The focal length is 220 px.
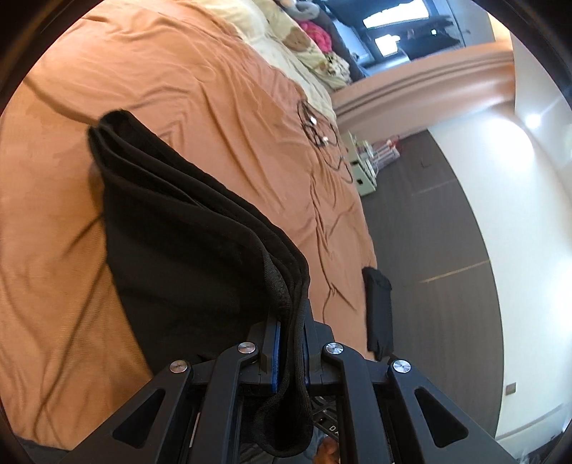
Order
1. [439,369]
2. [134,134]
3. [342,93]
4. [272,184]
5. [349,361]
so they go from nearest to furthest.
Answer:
[349,361]
[134,134]
[272,184]
[439,369]
[342,93]

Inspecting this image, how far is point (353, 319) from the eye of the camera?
53.9cm

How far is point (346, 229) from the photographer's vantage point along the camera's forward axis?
698 mm

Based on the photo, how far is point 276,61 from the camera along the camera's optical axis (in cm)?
73.5

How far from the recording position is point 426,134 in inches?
62.09

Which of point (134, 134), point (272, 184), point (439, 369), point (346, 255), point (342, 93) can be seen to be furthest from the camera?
point (342, 93)

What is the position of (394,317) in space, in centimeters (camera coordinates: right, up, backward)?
(77.5, -51.6, -138.5)

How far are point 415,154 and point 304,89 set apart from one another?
1296 millimetres

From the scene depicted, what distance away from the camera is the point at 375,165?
174.1 cm

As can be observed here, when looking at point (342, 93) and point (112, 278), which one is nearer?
point (112, 278)

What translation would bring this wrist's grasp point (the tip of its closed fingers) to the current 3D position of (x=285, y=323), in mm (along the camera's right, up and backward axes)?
(-1, -1, 34)

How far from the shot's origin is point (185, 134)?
28.5 cm

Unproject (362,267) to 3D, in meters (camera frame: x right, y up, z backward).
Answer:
(0.258, -0.074, -0.721)

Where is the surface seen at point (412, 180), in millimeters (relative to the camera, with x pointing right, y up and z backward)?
(1067, 561, -1597)

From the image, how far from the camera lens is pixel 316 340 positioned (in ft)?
0.266

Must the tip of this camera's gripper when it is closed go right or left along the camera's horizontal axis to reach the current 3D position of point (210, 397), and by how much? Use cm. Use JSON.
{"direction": "left", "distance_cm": 2.2}

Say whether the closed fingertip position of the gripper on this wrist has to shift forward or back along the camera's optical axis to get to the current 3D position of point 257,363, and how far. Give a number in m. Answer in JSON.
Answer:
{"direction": "back", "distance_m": 0.059}

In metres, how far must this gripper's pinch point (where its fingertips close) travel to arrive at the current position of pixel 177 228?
0.098

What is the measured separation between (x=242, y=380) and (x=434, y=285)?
1609mm

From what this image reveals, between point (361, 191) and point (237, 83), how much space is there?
5.298 feet

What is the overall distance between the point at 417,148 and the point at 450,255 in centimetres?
103.9

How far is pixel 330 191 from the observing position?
668mm

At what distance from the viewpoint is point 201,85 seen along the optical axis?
0.334 meters

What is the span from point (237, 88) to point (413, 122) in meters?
1.735

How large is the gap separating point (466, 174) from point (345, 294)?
5.440ft

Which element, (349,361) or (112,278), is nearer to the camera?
(349,361)

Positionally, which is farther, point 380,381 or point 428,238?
point 428,238
